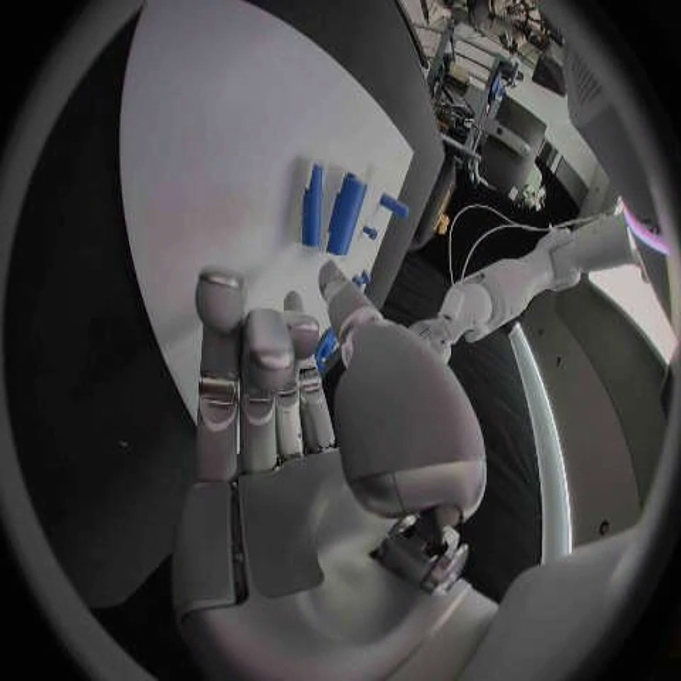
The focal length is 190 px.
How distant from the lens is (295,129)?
0.327 ft

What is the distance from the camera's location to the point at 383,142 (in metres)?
0.19

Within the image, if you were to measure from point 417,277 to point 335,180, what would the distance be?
2398 millimetres

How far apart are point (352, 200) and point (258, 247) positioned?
8.7 cm

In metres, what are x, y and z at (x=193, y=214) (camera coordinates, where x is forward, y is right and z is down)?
(0.080, -0.080, -0.056)

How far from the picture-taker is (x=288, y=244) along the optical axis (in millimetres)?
160

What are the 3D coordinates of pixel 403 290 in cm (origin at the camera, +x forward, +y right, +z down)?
(190.9, 70.6, -42.2)

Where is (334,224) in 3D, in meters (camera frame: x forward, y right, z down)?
(0.167, -0.002, -0.087)

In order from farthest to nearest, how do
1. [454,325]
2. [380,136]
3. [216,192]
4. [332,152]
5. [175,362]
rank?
[454,325] > [380,136] > [332,152] > [175,362] > [216,192]

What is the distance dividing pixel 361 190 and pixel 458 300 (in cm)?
30.0

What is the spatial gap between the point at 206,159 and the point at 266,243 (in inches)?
2.83

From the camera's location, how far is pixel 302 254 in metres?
0.18

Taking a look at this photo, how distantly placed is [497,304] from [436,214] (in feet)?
4.15

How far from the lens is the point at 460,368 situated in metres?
1.43

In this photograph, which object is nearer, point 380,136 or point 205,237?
point 205,237

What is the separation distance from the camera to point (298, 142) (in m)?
0.11

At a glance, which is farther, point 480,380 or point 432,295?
point 432,295

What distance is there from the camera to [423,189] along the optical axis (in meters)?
0.46

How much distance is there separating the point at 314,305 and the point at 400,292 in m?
1.76

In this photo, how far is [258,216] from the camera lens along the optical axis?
119 mm

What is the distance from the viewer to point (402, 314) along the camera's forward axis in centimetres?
162.3

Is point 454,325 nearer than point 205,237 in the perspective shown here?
No

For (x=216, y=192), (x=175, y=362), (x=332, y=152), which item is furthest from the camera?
(x=332, y=152)
